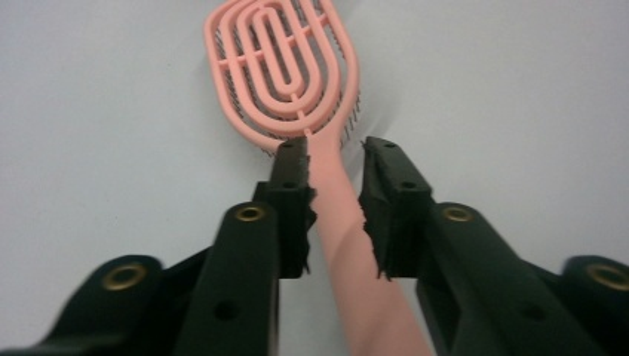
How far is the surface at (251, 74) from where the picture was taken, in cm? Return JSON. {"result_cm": 17.3}
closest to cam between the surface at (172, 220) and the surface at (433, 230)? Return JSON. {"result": "surface at (433, 230)"}
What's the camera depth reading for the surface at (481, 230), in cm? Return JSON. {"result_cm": 7.2}
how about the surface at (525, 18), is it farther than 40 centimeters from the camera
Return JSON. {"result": false}
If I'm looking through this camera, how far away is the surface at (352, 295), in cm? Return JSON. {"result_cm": 10.1}
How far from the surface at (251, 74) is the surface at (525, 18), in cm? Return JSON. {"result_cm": 17.4}
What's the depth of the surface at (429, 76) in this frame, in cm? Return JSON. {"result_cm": 19.3}
